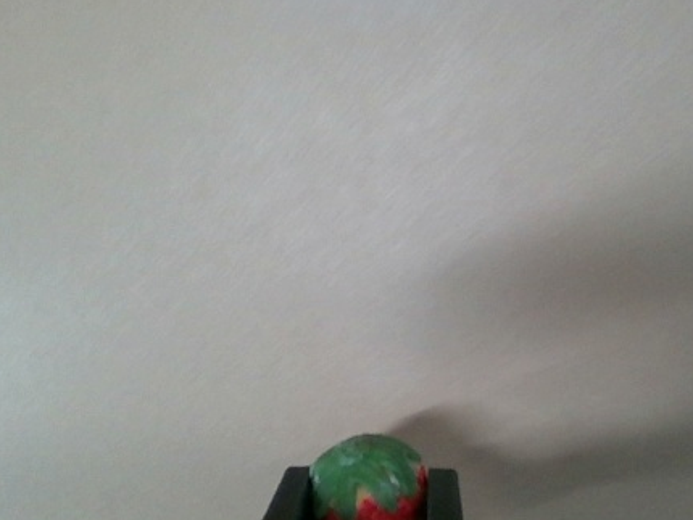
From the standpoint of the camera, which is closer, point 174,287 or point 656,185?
point 656,185

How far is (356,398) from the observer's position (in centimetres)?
17.9

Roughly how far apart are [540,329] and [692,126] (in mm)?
63

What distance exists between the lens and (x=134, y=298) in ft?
0.656

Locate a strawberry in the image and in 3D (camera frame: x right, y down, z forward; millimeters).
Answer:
(369, 507), at (5, 55, 137)

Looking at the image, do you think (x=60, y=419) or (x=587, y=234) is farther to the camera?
(x=60, y=419)

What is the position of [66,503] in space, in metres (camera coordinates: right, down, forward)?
(-0.093, 0.082, 0.217)

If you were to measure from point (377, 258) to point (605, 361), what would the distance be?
0.067 meters

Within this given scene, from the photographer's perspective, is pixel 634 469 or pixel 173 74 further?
pixel 173 74

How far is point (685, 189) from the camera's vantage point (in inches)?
5.72

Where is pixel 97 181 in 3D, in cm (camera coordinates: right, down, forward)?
(-7.5, -2.4, 20.0)

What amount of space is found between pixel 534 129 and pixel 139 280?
125 mm

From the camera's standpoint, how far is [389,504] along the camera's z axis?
137mm

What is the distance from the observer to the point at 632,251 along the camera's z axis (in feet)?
0.497

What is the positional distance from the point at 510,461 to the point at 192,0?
157 mm

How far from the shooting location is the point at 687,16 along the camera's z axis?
0.142 metres

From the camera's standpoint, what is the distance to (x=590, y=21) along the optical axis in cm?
14.9

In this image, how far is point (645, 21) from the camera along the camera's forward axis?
14.5cm
